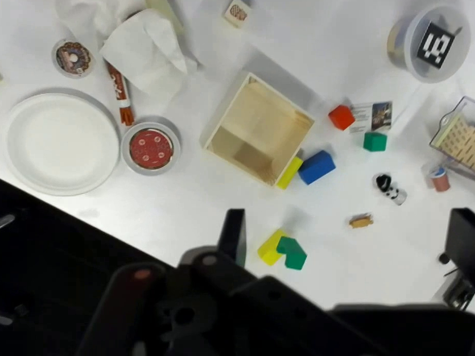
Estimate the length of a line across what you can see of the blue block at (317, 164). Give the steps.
Physical size ≈ 6.5 cm
Edges: (300, 176), (332, 156)
Apparent size = sqrt((332 - 300)^2 + (176 - 156)^2) = 38 px
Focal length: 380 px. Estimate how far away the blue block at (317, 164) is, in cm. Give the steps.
Depth = focal length * physical size / apparent size = 380 * 6.5 / 38 = 65.0 cm
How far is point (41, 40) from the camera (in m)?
0.50
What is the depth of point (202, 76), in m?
0.58
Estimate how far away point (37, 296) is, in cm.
134.1
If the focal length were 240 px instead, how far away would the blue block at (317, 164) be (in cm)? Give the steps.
Depth = focal length * physical size / apparent size = 240 * 6.5 / 38 = 41.1 cm
